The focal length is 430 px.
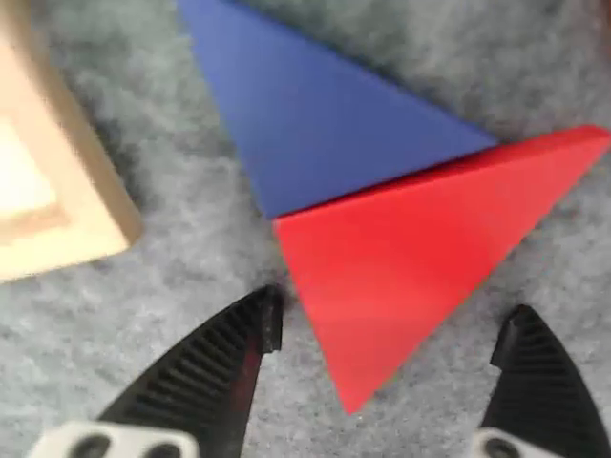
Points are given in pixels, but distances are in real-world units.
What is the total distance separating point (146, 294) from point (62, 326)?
0.098ft

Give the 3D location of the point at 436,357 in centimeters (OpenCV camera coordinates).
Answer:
(3.9, 4.1, 13.8)

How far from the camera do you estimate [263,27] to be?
8.1cm

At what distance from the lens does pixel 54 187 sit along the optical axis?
0.10 m

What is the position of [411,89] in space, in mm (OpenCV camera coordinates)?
(21, -30, 91)

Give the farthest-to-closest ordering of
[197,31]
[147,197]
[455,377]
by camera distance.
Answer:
[455,377] > [147,197] > [197,31]

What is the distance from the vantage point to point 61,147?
9.1 centimetres

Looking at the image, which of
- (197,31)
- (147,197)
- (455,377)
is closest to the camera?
(197,31)

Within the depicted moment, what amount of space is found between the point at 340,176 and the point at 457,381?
8.8cm

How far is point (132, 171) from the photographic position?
102 millimetres

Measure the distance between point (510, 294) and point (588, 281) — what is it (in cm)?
2.0

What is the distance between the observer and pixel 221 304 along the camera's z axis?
122mm

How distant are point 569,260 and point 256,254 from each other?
83 mm

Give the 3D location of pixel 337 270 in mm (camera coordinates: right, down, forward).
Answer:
(6, 10, 106)

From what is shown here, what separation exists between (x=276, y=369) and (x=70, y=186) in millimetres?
83

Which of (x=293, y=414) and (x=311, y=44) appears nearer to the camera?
(x=311, y=44)

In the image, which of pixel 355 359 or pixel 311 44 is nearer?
pixel 311 44

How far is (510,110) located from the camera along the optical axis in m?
0.09

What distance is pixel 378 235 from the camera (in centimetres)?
10.0

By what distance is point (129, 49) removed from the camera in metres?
0.09

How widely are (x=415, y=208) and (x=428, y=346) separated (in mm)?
59

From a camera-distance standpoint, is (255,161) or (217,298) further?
(217,298)

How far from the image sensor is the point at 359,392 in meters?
0.13
